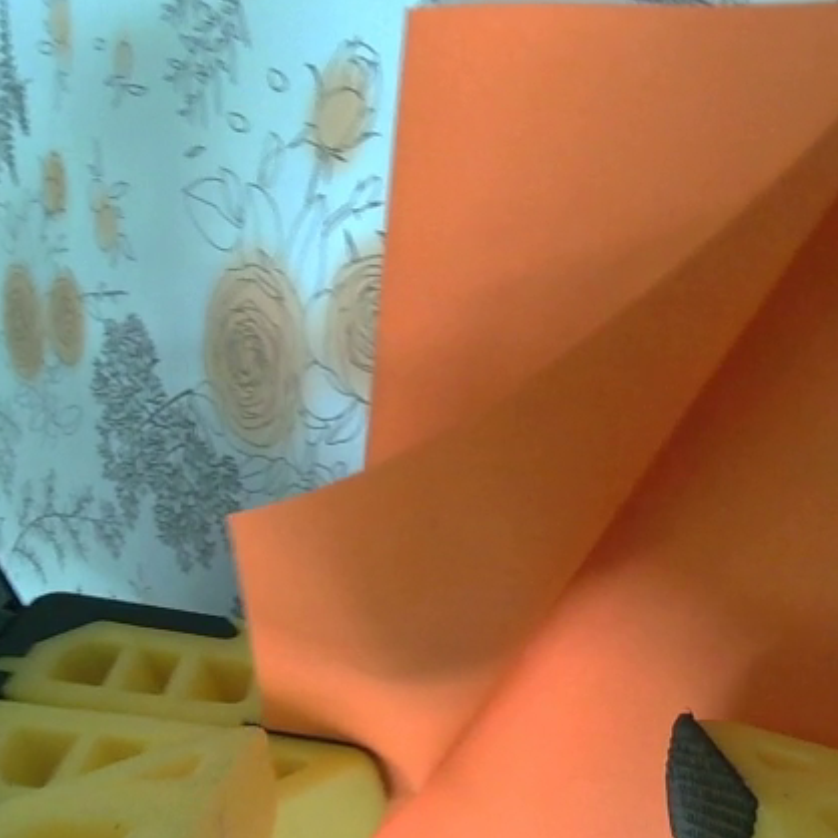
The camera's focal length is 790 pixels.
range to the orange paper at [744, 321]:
9 cm
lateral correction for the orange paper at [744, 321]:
3 cm to the right
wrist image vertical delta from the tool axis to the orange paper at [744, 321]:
5 cm up
